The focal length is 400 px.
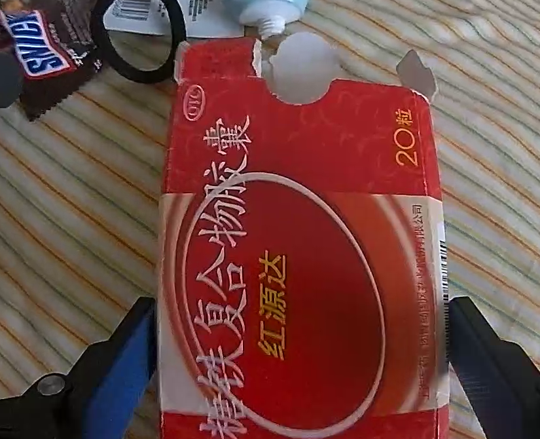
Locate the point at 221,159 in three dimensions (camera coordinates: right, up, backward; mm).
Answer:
(-13, 16, -110)

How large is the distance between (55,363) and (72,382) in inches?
2.17

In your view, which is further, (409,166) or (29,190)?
(29,190)

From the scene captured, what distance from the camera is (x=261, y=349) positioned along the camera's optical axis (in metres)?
0.097

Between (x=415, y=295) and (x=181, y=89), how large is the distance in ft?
0.293

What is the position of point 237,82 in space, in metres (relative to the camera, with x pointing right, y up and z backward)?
(-0.010, 0.041, -0.116)

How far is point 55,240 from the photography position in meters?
0.129

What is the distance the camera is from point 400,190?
106mm

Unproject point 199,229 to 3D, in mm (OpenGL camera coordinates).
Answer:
(-18, -3, -105)

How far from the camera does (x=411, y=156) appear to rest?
109mm

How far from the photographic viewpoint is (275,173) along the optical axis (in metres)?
0.108

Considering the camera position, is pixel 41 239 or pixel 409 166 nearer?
pixel 409 166

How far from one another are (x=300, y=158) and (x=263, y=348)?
2.01 inches

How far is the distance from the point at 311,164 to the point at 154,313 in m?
0.059

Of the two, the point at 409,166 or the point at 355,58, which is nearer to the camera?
the point at 409,166

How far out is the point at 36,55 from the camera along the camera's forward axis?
0.132m

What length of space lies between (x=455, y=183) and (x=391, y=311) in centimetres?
5.9

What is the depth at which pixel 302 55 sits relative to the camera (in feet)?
0.396

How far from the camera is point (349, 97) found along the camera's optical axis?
0.371 ft

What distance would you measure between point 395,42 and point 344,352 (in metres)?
0.118

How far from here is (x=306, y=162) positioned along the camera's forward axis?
108 millimetres
